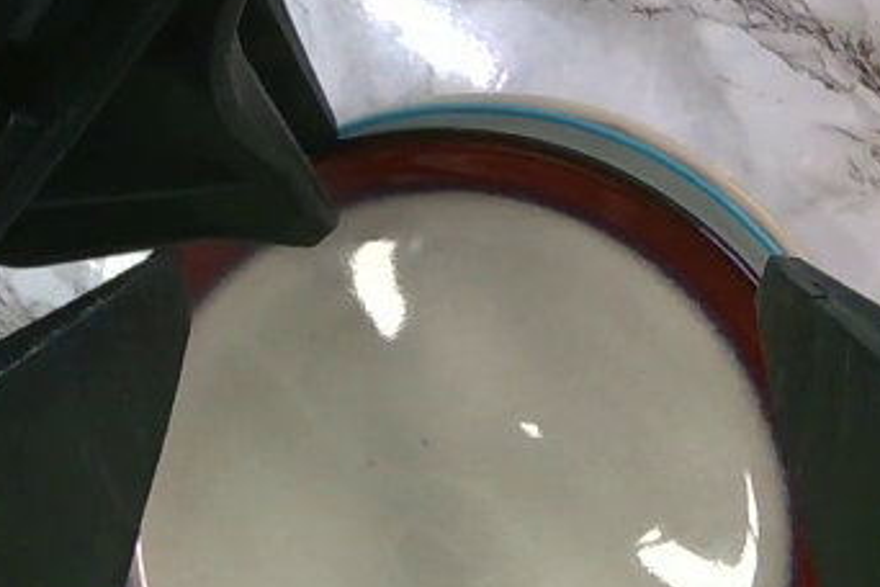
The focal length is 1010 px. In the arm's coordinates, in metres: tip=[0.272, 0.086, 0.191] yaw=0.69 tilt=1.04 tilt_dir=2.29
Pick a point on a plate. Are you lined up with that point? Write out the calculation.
Plate: at (469, 516)
Where the gripper would land if it went straight down: (510, 297)
Offset right in the picture ≈ -0.012 m
Offset up in the picture ≈ -0.055 m
Picture right, in the arm's axes = (cos(yaw), sin(yaw)) = (cos(0.69), sin(0.69)) = (0.771, 0.637)
Picture up, in the arm's axes = (-sin(yaw), cos(yaw)) = (-0.637, 0.771)
Move = offset right × picture right + offset up × picture up = -0.012 × (0.771, 0.637) + (-0.055) × (-0.637, 0.771) = (0.026, -0.050) m
New position = tip + move = (0.272, 0.086) + (0.026, -0.050) = (0.298, 0.036) m
Length of the move = √(0.026² + (-0.050)²) = 0.056 m
Lined up (within 0.02 m)? 0.056 ≥ 0.02, so no
